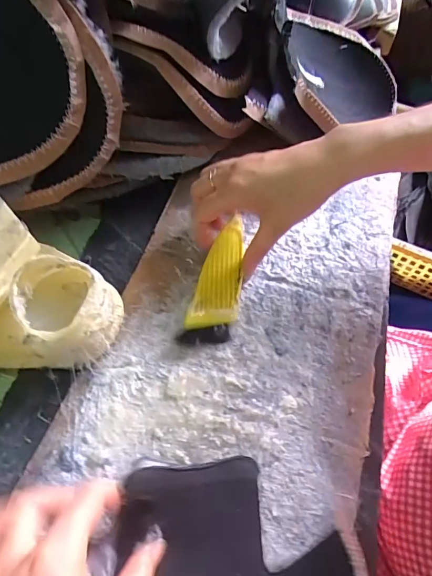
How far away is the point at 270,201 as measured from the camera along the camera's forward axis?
13.14 inches

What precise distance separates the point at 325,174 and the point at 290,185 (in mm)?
28

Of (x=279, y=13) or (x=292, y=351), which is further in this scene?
(x=279, y=13)

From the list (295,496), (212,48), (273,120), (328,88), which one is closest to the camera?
(295,496)

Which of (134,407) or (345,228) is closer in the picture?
(134,407)

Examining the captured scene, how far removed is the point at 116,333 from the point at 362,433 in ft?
0.694

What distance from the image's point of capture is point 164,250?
39.7 cm

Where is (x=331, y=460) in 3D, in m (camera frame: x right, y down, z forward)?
(0.087, 0.129, 0.302)

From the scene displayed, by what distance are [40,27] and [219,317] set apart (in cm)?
26.3

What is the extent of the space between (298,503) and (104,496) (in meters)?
0.138

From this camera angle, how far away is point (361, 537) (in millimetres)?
282

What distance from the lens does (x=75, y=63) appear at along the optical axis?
318 mm

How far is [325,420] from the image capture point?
1.037 ft

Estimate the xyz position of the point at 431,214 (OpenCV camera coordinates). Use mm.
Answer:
(374, -128, 702)

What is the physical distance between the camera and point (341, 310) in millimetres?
366

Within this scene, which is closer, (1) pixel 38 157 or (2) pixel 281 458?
(2) pixel 281 458

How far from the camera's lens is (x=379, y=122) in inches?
12.66

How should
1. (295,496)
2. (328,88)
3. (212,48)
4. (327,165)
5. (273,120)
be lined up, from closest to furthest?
(295,496), (327,165), (212,48), (273,120), (328,88)

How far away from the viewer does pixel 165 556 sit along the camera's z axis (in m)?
0.250

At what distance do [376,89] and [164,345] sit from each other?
16.12 inches

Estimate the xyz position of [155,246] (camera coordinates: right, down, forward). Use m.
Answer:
(-0.060, -0.041, 0.398)

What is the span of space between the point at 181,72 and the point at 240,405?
297mm

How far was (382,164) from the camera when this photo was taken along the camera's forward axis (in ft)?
1.052
